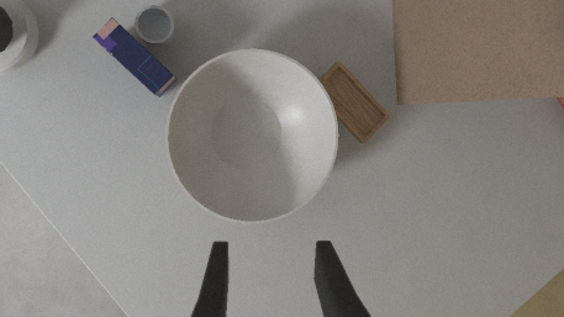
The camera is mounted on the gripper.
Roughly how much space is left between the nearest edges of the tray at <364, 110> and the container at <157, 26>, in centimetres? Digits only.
17
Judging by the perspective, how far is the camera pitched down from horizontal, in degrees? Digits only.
75
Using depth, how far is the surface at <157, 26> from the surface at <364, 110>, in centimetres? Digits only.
26
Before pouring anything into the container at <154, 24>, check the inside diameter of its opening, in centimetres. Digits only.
3
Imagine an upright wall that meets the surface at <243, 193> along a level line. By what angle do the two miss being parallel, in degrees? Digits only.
46
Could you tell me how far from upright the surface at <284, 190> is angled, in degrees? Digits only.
36
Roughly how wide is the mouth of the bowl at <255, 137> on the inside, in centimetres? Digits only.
17
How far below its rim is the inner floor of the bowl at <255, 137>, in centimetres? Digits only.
6
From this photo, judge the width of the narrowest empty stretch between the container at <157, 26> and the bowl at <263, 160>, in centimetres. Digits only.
5
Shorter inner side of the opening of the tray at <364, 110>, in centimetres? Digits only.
4
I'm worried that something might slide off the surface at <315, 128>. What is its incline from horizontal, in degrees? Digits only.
55
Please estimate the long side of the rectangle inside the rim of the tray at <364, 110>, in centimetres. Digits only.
8
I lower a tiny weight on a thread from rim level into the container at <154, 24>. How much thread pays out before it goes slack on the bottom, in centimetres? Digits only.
2
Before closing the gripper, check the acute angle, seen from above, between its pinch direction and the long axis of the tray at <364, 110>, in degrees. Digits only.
44
